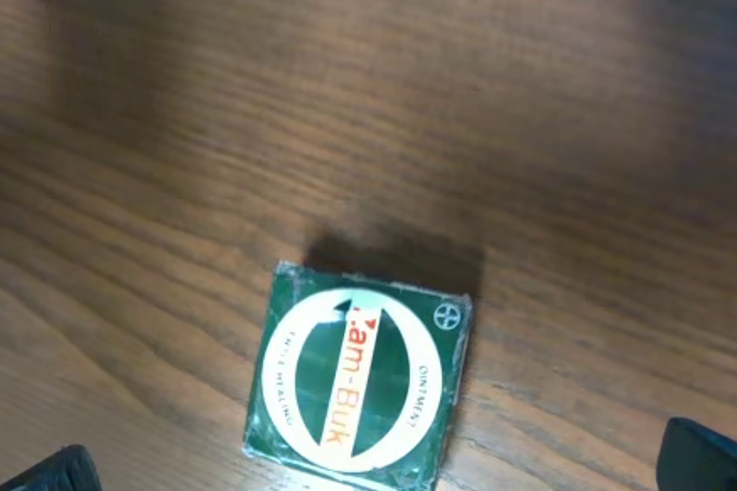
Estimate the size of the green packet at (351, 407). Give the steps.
True span ≈ 6.2 cm
Edge pixels: (338, 479), (376, 280)
Span in the image = √((376 - 338)² + (479 - 280)²) = 203 px
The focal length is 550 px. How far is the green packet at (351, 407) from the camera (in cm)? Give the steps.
Distance = focal length · true span / span in the image = 550 · 6.2 / 203 = 16.8 cm
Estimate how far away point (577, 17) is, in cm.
18.6
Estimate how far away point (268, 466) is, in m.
0.198
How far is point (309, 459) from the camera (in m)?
0.168
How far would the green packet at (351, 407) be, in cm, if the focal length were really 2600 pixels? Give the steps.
Distance = focal length · true span / span in the image = 2600 · 6.2 / 203 = 79.4 cm
